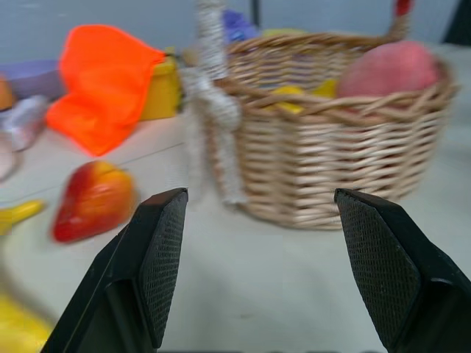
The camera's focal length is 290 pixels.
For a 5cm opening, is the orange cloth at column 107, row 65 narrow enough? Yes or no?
No

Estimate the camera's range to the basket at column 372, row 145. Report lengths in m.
Roughly 0.179m

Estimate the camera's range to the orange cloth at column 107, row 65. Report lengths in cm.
Roughly 35.9cm

